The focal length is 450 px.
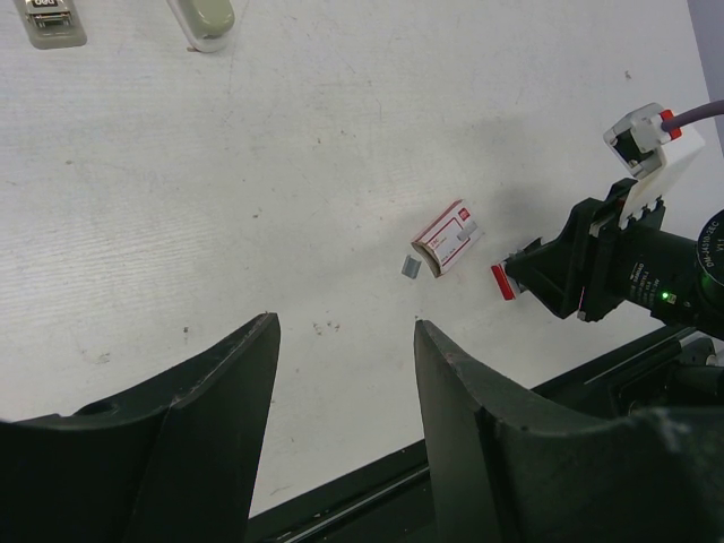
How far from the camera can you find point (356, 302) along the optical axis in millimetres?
367

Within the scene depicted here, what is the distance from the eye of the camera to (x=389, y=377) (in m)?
0.374

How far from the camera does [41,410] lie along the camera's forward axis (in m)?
0.269

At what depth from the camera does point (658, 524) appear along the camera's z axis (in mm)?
33

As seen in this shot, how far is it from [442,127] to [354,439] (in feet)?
0.961

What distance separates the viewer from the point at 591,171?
1.674 ft

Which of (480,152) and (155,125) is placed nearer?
(155,125)

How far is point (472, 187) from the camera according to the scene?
43.1cm

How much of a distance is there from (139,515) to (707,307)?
32.3cm

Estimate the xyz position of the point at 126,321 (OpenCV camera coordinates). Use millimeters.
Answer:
(-155, 30, 294)

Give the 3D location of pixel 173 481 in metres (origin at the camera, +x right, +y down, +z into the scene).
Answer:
(-0.030, 0.033, 0.071)

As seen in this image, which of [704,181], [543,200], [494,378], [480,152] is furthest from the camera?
[704,181]

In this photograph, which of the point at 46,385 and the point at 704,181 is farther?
the point at 704,181

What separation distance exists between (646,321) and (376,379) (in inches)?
14.53

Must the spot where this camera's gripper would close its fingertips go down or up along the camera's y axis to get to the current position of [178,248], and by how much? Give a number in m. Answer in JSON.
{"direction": "up", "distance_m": 0.037}

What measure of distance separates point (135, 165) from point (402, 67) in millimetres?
250

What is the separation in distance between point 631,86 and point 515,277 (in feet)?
1.148

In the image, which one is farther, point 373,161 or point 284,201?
point 373,161

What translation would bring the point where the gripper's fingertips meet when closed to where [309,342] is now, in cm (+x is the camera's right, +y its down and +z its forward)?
(-3.4, 3.4, 19.7)

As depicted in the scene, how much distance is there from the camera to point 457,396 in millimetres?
84

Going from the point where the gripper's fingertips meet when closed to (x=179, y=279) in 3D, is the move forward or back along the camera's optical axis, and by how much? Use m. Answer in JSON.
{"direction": "forward", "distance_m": 0.161}

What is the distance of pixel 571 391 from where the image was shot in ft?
1.522

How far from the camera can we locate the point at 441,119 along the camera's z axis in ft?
1.389

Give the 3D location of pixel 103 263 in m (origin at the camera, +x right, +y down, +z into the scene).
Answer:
(-0.169, -0.009, 0.291)

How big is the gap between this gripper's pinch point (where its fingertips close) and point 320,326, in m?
0.206

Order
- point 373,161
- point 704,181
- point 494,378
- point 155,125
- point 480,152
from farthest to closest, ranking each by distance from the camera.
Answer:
point 704,181 → point 480,152 → point 373,161 → point 155,125 → point 494,378

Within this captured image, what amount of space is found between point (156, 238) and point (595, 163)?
47.6 cm
